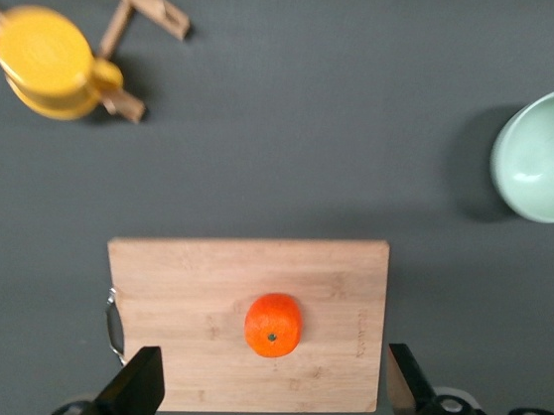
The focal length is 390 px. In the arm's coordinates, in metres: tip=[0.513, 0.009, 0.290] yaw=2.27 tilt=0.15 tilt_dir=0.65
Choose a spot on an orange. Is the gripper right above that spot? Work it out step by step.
Orange: at (273, 325)
Where the gripper would land: (293, 216)
Offset right in the image ≈ -0.023 m
Offset up in the image ≈ -0.105 m
Image right, in the arm's axes = (cos(yaw), sin(yaw)) = (cos(2.27), sin(2.27)) = (-0.644, 0.765)
Image up, in the arm's axes = (-sin(yaw), cos(yaw)) = (-0.765, -0.644)
Move = offset right * image right + offset up * image up = -0.023 * (-0.644, 0.765) + (-0.105) * (-0.765, -0.644) = (0.095, 0.050) m
New position = tip + move = (0.513, 0.009) + (0.095, 0.050) = (0.608, 0.059) m
Length of the move = sqrt(0.095^2 + 0.050^2) = 0.107 m
Lined up (within 0.02 m)? 0.107 >= 0.02, so no
